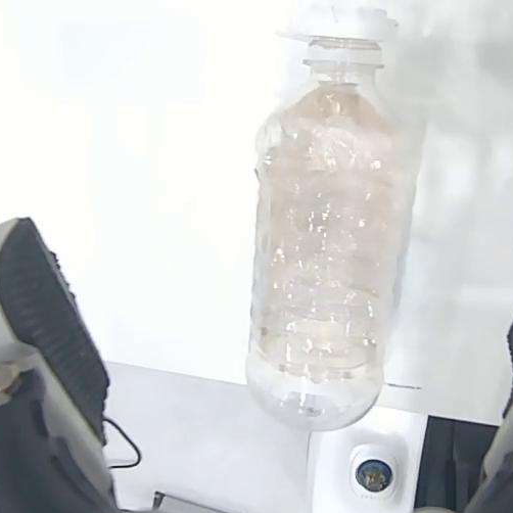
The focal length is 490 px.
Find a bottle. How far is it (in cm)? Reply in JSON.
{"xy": [334, 193], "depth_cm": 18.8}
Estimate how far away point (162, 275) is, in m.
0.28
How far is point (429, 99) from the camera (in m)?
0.22
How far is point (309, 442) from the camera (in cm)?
112.3
